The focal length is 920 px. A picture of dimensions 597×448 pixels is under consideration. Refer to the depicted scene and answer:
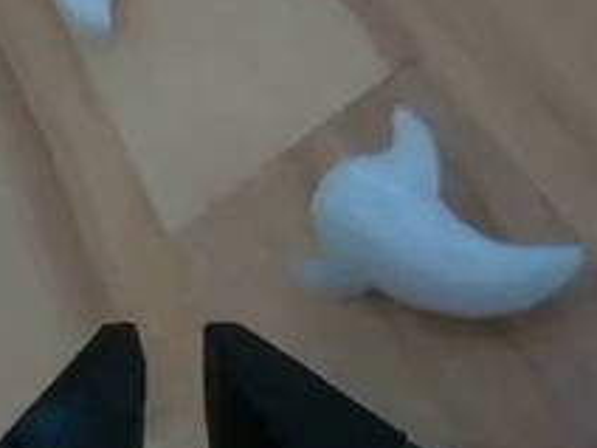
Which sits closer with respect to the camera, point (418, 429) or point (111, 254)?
point (418, 429)

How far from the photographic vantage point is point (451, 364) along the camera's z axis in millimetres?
114

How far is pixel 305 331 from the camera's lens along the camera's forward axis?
0.123 metres

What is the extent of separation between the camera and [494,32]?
0.410 feet

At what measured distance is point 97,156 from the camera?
14.8cm

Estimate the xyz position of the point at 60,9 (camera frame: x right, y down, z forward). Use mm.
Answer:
(-43, -39, 163)

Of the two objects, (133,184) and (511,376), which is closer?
(511,376)

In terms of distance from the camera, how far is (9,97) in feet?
0.533

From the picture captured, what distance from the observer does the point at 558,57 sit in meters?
0.120

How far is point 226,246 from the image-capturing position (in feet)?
0.432

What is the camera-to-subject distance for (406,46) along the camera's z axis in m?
0.130

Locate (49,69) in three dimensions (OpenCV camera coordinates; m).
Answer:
(-0.045, -0.028, 0.160)

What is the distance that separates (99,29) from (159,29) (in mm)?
12

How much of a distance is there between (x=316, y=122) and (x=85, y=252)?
4.2 centimetres

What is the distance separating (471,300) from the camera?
112 millimetres

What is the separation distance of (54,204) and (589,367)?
0.274 feet

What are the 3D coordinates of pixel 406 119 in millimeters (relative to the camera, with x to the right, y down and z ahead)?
(13, -14, 124)

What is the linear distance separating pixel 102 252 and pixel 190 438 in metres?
0.033

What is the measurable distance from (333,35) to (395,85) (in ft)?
0.045

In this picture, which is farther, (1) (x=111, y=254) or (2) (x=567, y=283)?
(1) (x=111, y=254)
